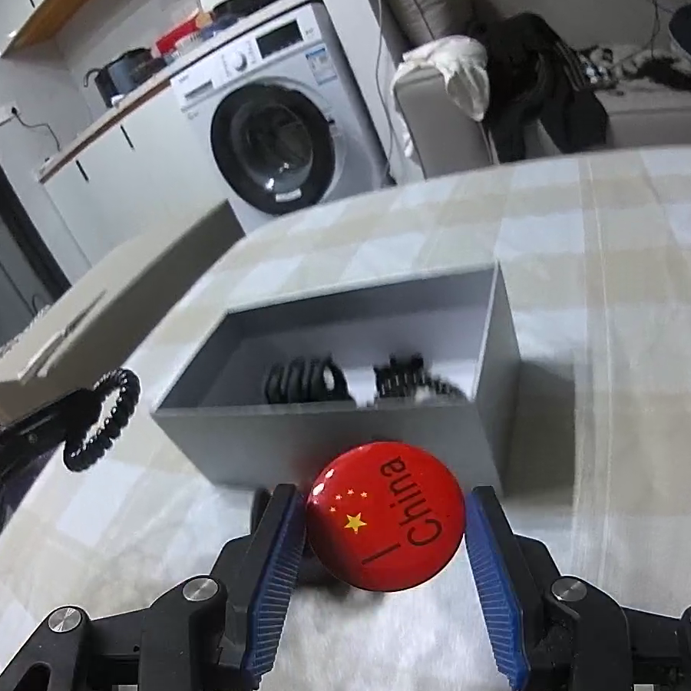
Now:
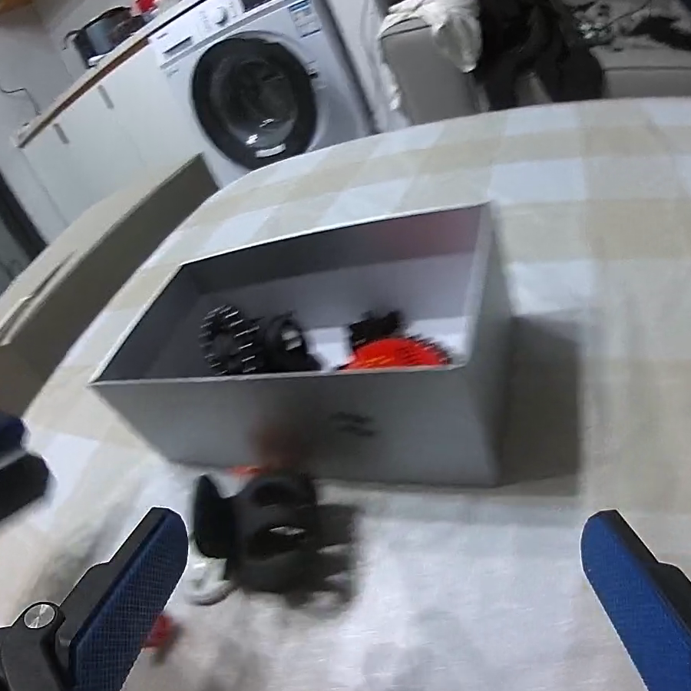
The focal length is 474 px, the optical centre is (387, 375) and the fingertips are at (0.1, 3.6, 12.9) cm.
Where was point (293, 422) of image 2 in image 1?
[333, 448]
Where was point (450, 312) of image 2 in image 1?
[463, 357]
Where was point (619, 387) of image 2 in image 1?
[607, 415]
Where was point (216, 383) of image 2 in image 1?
[270, 412]
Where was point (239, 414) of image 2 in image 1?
[286, 440]
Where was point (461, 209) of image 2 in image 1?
[474, 272]
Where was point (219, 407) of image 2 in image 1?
[270, 433]
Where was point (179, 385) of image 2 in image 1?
[230, 416]
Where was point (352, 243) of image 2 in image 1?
[378, 299]
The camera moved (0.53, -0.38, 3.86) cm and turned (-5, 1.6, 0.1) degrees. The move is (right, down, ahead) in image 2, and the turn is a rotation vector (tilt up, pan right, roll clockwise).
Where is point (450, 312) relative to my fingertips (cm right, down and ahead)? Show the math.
In image 1: (463, 357)
Lens distortion: small
Corrected for the turn = (463, 357) rotated by (5, -1.6, -0.1) degrees = (450, 315)
Disparity in y = 315 - 312 = 3 px, too small to triangulate
Depth by eye ~ 23.6 cm
Right of the camera = (x - centre x) * depth / focal length = (450 - 387) * 23.6 / 474 = 3.1 cm
Down from the camera = (y - centre y) * depth / focal length = (312 - 375) * 23.6 / 474 = -3.1 cm
Offset = (right, down, depth) - fingertips = (3.1, -3.1, 23.6) - (0.1, 3.6, 12.9) = (3.0, -6.7, 10.7) cm
Between the fingers? no
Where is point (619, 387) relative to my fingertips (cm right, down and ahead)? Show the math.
In image 1: (607, 415)
Lens distortion: large, but it has little effect on this depth
Corrected for the turn = (607, 415) rotated by (5, -1.6, -0.1) degrees = (590, 373)
Disparity in x = 590 - 619 = -29 px
Pixels from centre = 590 - 387 = 203 px
Depth = (focal length * move right - pixels from centre * move ahead) / disparity = (474 * 0.53 - 203 * 3.86) / (-29) = (251.22 - 783.58) / (-29) = -532.36 / (-29) = 18.4 cm
Right of the camera ~ 9.8 cm
Down from the camera ~ 0.5 cm
Offset = (right, down, depth) - fingertips = (9.8, 0.5, 18.4) - (0.1, 3.6, 12.9) = (9.7, -3.1, 5.5) cm
Between the fingers? no
